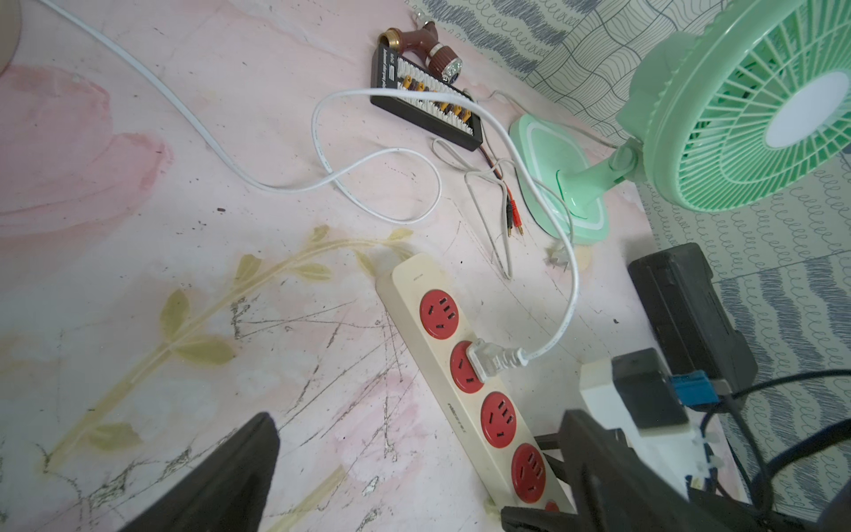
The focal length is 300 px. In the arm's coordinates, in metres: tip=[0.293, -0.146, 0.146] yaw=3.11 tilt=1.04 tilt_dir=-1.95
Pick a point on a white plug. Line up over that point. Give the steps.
White plug: at (488, 362)
Spot straight below the gripper: (318, 425)
Gap right in the picture ≈ 0.112 m
Gap up in the picture ≈ 0.041 m
Picture right, in the arm's axes = (cos(yaw), sin(yaw)) = (cos(3.11), sin(3.11)) = (-1.000, 0.032)
Picture up, in the arm's axes = (-sin(yaw), cos(yaw)) = (-0.032, -1.000)
Move = gap right · picture right + gap up · picture up = 0.112 · (-1.000, 0.032) + 0.041 · (-0.032, -1.000) = (-0.113, -0.037) m
Target = tip + move = (0.293, -0.146) + (-0.113, -0.037) = (0.180, -0.183) m
Distance to move = √((-0.113)² + (-0.037)²) = 0.119 m
Lined up already (within 0.02 m)? 0.119 ≥ 0.02, so no
